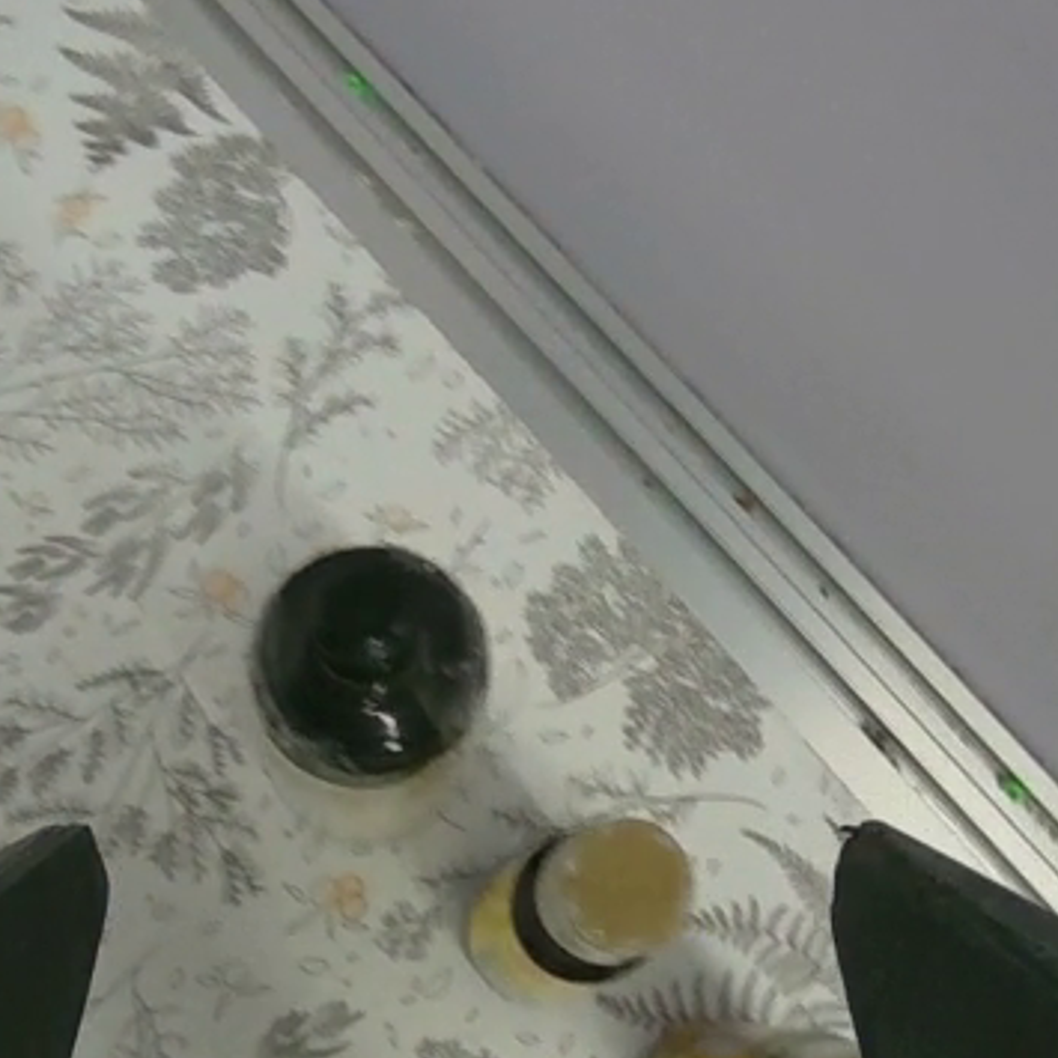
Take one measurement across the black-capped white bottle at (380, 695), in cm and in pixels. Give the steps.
Physical span ≈ 5.5 cm
Edge pixels: (254, 641), (465, 732)
Span in the image = √((465 - 254)² + (732 - 641)²) = 230 px
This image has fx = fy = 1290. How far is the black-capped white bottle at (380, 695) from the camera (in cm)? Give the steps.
Distance = focal length × physical span / span in the image = 1290 × 5.5 / 230 = 30.8 cm
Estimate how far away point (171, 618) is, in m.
0.423
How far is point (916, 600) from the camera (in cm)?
48.0
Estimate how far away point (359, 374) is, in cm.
44.9
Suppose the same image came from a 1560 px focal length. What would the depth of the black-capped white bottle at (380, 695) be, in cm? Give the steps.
Distance = focal length × physical span / span in the image = 1560 × 5.5 / 230 = 37.3 cm
